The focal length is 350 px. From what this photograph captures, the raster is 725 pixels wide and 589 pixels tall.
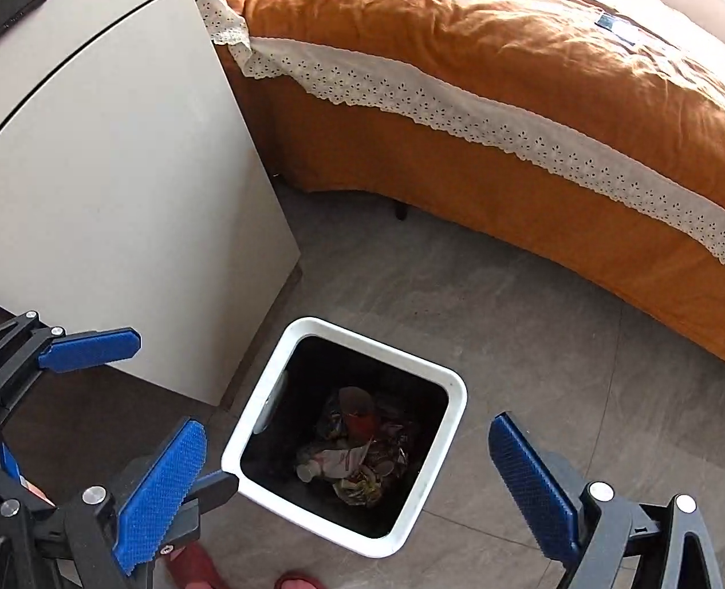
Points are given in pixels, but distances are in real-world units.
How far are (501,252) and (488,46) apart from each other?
0.486 meters

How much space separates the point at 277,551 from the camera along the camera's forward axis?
505 millimetres

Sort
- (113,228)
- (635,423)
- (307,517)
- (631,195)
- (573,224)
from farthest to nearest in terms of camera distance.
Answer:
(635,423)
(573,224)
(631,195)
(307,517)
(113,228)

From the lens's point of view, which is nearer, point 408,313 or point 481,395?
point 481,395

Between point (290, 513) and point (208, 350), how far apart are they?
0.927 ft

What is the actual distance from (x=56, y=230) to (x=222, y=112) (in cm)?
22.3

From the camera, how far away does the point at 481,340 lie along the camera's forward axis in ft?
2.142

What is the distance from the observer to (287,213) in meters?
0.827

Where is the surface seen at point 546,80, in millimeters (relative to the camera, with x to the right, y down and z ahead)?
(214, -252, 312)

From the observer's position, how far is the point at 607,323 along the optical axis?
641mm

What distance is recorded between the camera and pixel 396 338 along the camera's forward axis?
26.41 inches

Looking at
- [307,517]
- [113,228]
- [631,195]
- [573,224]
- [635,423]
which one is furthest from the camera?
[635,423]

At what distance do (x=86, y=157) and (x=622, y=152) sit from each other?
0.561 meters

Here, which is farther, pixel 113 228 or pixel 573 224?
pixel 573 224

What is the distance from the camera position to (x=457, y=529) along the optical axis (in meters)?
0.505

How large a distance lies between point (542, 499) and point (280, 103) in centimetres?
58.6

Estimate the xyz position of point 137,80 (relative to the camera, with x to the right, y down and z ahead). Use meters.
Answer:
(-0.193, -0.195, 0.220)

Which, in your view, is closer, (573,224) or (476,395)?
(573,224)

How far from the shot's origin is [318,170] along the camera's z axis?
649mm

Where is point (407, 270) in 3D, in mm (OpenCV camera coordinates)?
(94, -51, 732)

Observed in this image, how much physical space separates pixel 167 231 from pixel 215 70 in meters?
0.186

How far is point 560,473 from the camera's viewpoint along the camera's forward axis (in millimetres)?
69

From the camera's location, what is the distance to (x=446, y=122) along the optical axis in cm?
42.0
